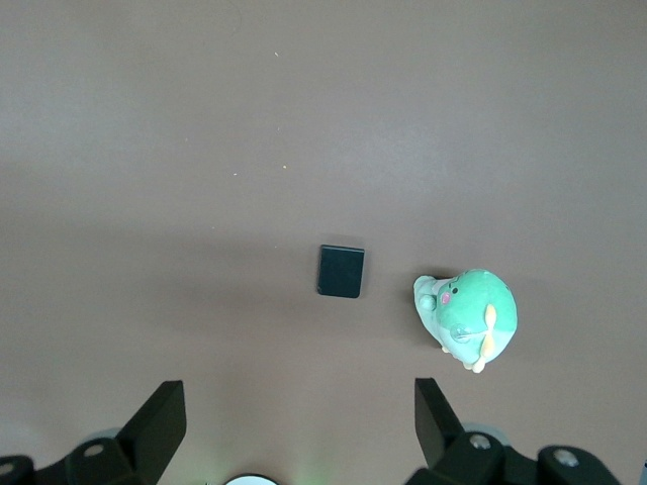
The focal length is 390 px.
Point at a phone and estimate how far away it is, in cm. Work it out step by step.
Position in the image: (340, 272)
Edge pixels: (337, 296), (342, 247)
Apparent span = sqrt((342 - 337)**2 + (296 - 247)**2) = 49 px
Real span ~ 8.3 cm
Distance from the camera = focal length * real span / apparent span = 390 * 8.3 / 49 = 66.1 cm
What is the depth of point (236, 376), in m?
0.69
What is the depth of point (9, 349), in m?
0.71
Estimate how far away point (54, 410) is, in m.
0.72
